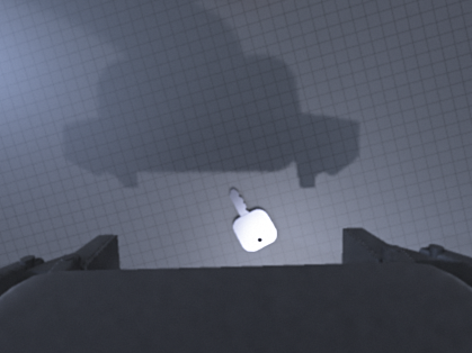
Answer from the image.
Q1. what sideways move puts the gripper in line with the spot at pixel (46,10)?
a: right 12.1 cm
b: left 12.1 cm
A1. b: left 12.1 cm

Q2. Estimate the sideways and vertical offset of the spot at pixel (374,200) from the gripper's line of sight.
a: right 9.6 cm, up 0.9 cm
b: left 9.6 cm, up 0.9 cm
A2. a: right 9.6 cm, up 0.9 cm

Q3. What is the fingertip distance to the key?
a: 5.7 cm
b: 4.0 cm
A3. a: 5.7 cm

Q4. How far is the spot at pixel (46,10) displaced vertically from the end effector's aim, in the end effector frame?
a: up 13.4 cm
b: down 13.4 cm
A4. a: up 13.4 cm

